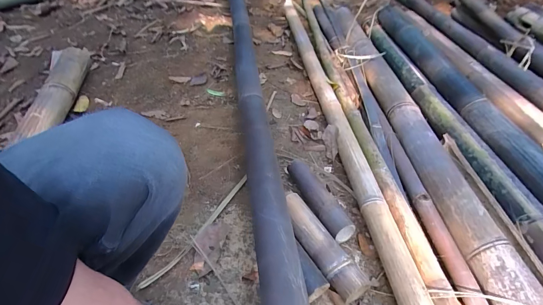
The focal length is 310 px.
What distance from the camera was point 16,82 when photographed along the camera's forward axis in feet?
3.564

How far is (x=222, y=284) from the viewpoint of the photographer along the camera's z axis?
2.018 ft

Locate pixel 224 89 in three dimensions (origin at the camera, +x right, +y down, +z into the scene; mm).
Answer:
(-172, -232, 1126)

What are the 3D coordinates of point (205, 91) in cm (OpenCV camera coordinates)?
(-24.0, -22.2, 110.4)

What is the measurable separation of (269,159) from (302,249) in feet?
0.658

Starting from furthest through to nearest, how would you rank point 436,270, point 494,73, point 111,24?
point 111,24
point 494,73
point 436,270

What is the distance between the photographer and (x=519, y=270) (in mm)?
573

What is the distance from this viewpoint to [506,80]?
1.067m

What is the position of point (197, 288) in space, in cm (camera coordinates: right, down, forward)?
(-14.9, 27.4, 61.6)

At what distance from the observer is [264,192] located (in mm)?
609

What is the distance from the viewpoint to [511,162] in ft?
2.584

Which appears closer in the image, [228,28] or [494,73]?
[494,73]

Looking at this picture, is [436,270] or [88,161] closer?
[88,161]

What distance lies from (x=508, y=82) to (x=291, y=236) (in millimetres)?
1035

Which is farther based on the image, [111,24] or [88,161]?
[111,24]

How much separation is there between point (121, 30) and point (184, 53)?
0.356m

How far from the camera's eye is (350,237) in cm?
71.0

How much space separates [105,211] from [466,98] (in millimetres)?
1032

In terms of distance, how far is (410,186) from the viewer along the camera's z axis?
2.653 ft

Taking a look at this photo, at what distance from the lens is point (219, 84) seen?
116.6cm

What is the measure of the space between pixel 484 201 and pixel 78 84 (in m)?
1.275

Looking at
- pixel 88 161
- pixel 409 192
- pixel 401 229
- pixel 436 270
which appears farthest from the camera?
pixel 409 192

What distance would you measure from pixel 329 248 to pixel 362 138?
36.6 centimetres
